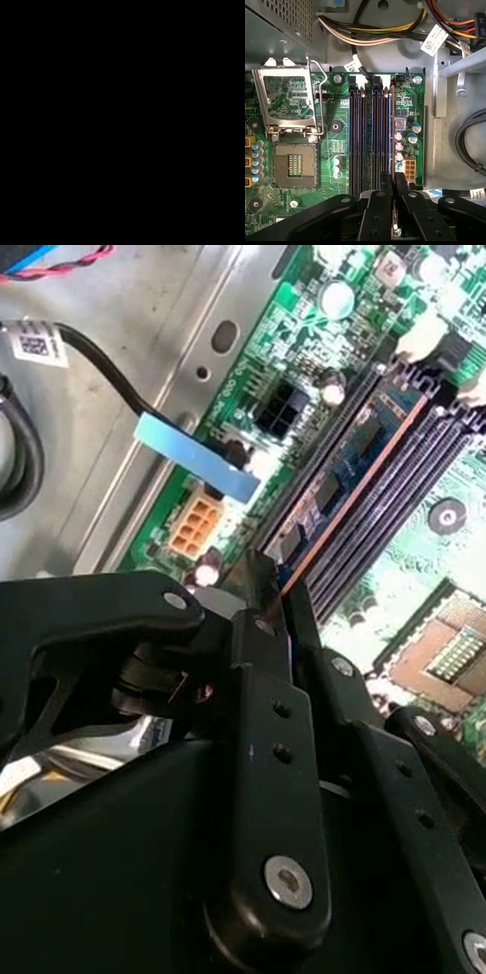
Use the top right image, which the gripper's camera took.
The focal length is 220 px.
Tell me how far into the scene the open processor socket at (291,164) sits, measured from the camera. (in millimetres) 200mm
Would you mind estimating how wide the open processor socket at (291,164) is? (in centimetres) 4.0cm
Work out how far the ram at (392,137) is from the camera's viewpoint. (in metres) 0.189m
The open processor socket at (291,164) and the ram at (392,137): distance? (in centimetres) 9.7cm
